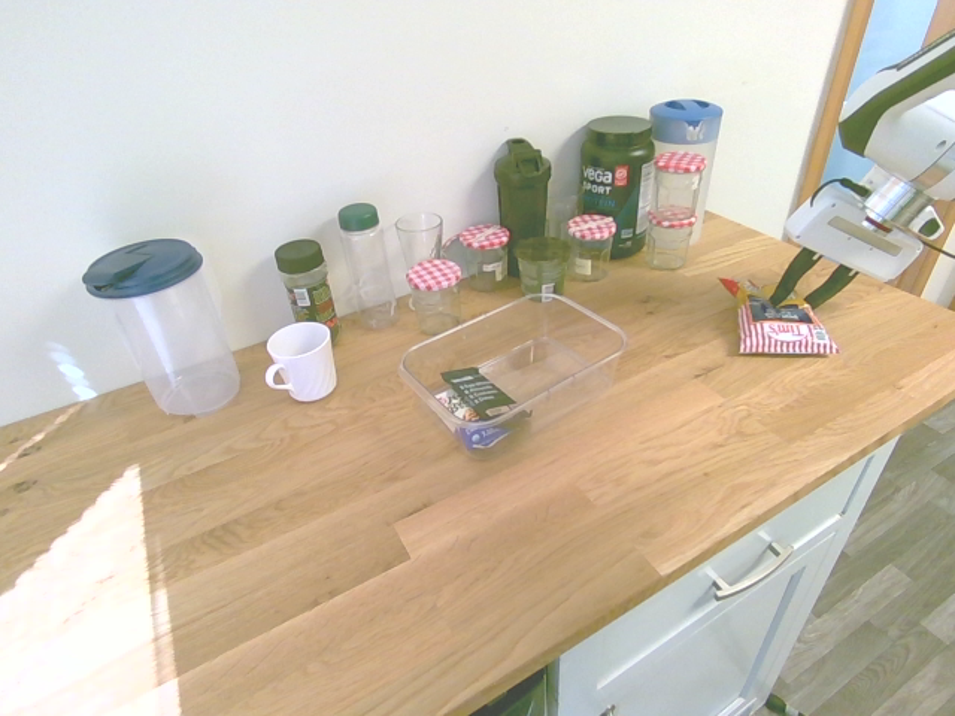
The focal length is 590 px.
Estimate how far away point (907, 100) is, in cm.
59.7
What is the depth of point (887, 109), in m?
0.626
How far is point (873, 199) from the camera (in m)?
0.762
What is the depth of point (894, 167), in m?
0.681
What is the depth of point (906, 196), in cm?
74.0
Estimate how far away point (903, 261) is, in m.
0.829
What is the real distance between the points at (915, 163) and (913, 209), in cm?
11.4
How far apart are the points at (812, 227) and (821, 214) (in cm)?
2.0
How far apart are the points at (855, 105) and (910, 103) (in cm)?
7.6
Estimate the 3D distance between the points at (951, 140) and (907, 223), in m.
0.151
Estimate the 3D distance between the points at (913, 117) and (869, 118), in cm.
4.2
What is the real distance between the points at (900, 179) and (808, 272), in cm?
15.4
